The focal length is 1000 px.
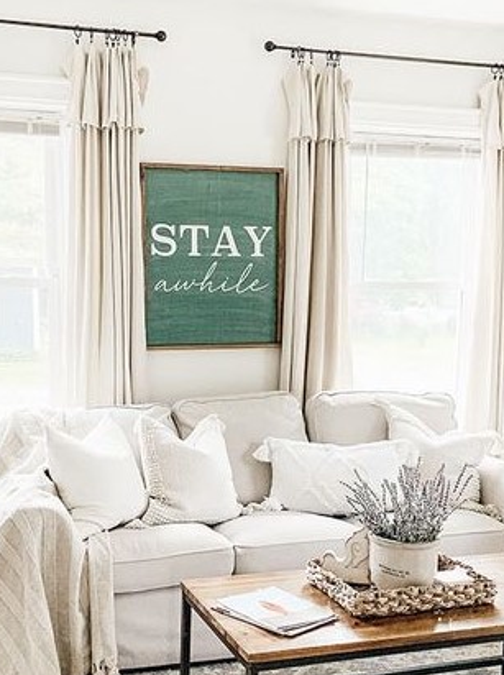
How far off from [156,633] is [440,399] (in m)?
1.86

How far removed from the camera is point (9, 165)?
4.46 m

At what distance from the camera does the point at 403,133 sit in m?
5.05

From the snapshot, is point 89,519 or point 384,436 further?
point 384,436

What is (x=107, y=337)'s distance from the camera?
4427 millimetres

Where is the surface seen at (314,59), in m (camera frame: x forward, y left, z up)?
(4.76, -0.29, 1.28)

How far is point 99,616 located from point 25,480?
0.61 meters

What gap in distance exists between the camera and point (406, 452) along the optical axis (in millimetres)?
4243

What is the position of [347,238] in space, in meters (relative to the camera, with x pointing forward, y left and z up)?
(4.83, -0.45, 0.47)

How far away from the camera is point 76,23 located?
14.4 ft

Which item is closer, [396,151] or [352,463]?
[352,463]

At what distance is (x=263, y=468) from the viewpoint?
426 centimetres

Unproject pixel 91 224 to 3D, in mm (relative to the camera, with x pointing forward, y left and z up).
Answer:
(4396, 703, 491)

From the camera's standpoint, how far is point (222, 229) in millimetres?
4665

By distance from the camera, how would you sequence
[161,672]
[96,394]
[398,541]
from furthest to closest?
[96,394]
[161,672]
[398,541]

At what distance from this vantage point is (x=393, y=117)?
4950mm

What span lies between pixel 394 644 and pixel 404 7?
3.09m

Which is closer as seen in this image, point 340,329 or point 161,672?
point 161,672

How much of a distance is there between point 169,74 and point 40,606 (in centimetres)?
246

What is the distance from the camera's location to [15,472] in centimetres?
383

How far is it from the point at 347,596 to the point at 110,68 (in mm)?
2578

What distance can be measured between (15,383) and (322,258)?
60.2 inches

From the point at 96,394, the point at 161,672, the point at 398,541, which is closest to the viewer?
the point at 398,541
